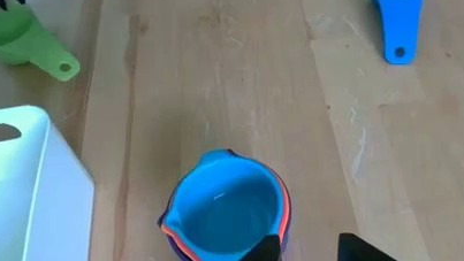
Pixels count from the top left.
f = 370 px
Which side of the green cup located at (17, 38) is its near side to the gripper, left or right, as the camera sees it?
right

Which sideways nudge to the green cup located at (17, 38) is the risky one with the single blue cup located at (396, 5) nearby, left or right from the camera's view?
right

